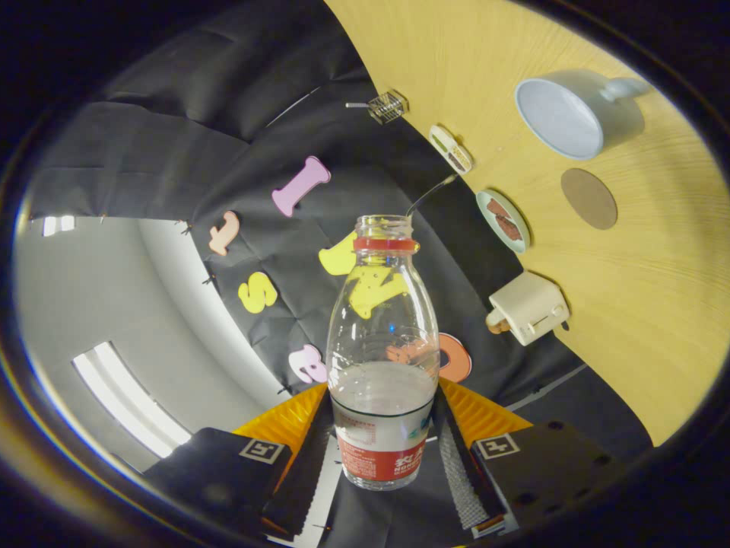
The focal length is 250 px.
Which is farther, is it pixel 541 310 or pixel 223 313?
pixel 223 313

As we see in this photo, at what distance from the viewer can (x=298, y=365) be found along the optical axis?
3.958 ft

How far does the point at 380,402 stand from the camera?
0.098 metres

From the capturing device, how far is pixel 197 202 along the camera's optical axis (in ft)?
3.941

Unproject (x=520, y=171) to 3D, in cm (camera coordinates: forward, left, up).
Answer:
(31.7, -25.0, 19.6)

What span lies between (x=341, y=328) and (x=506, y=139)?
0.383 metres

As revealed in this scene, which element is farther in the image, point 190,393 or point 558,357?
point 190,393

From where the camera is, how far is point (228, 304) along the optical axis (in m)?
1.322

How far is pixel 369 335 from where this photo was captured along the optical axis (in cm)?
10.3

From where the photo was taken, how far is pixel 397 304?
0.104m

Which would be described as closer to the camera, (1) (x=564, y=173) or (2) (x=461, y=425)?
(2) (x=461, y=425)

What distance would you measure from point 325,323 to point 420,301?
40.02 inches

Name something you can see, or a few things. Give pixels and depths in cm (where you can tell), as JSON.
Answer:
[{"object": "round brown coaster", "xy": [589, 199]}, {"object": "small wire basket", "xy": [387, 106]}, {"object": "pale blue cup", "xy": [569, 114]}, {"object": "wooden table", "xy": [645, 304]}, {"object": "cream toaster-like box", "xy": [528, 307], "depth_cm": 47.4}, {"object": "small oval dish", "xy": [451, 149], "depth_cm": 49.6}]

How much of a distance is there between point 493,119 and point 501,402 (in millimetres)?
1132

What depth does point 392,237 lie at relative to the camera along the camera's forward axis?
108mm

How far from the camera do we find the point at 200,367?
4.023 ft

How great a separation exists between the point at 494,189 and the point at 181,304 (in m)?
2.019

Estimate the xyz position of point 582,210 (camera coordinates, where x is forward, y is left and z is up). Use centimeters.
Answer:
(21.7, -27.6, 9.9)
